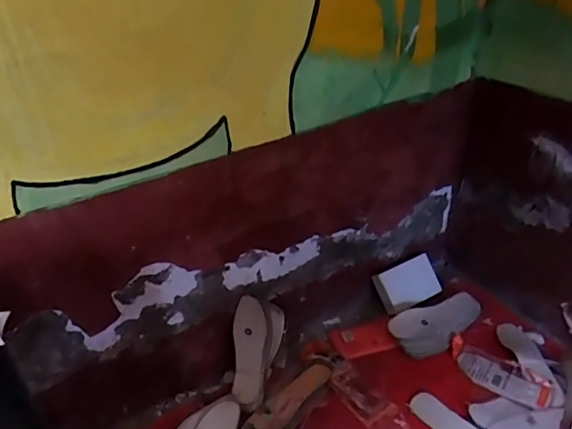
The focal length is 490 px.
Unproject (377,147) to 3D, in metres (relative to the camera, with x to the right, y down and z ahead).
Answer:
(0.196, -0.144, 1.048)

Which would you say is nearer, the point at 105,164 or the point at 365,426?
the point at 105,164

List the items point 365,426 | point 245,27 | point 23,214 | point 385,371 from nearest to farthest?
point 23,214
point 245,27
point 365,426
point 385,371

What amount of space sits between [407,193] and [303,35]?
22.39 inches

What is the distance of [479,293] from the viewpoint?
1231mm

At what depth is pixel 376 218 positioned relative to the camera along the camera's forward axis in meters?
1.198

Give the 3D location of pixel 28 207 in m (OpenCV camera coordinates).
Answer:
(-0.361, -0.010, 0.686)

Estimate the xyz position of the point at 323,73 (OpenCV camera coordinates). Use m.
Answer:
(0.070, -0.261, 0.905)

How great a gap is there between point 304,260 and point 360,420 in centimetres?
34.0

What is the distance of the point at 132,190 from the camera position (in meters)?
0.778

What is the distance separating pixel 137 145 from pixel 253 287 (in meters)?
0.394

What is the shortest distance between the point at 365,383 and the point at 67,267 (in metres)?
0.622

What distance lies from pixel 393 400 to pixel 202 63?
0.740m

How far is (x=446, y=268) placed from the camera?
4.548ft

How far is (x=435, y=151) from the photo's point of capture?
116.6 centimetres

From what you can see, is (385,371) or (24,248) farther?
(385,371)

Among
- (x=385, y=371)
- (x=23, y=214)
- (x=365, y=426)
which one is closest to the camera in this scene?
(x=23, y=214)

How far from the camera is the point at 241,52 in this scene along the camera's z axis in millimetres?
788

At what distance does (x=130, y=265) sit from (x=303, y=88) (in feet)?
1.518

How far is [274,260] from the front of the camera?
1010 millimetres

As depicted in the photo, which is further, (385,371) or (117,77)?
(385,371)

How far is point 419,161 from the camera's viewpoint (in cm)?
116.1

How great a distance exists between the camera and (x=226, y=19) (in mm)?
771
